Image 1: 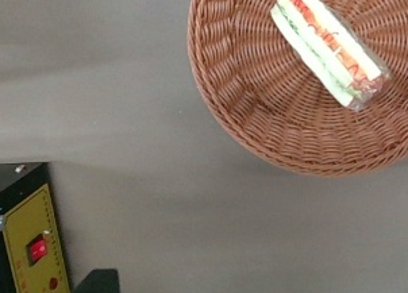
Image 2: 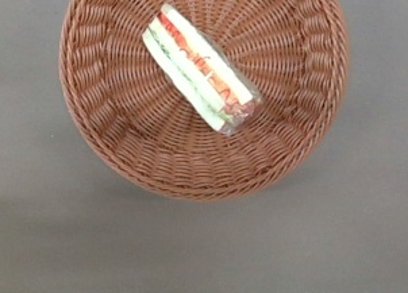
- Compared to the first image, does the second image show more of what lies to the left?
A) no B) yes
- A
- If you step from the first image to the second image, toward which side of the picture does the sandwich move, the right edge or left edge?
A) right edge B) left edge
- B
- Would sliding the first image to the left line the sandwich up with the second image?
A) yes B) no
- A
